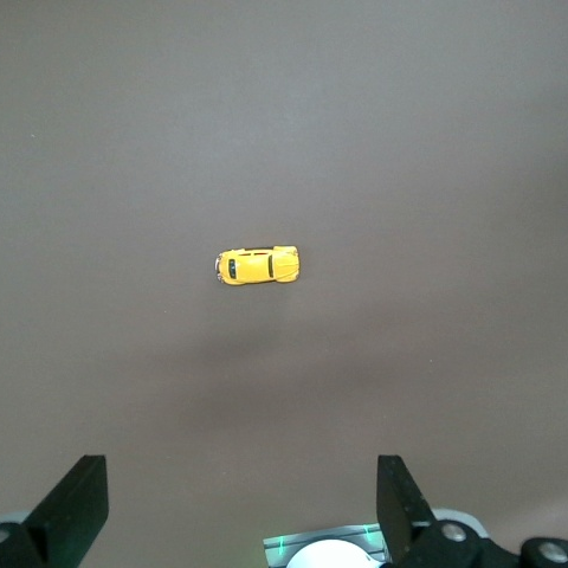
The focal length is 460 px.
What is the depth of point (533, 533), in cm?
69.7
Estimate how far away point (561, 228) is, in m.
0.617
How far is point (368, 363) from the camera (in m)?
0.649
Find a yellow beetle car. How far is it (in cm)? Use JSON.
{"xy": [240, 266], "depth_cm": 59.2}
